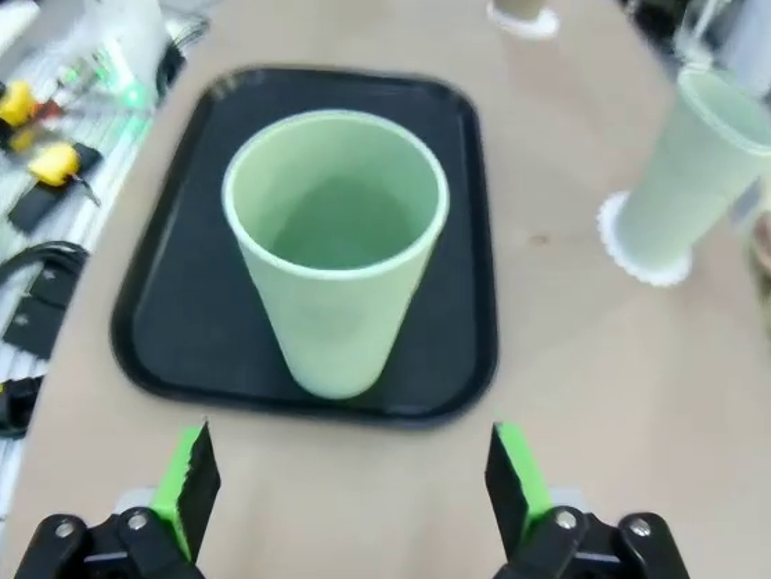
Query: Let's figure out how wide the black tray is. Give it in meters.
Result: About 0.258 m
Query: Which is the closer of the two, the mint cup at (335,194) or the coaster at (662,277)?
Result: The mint cup
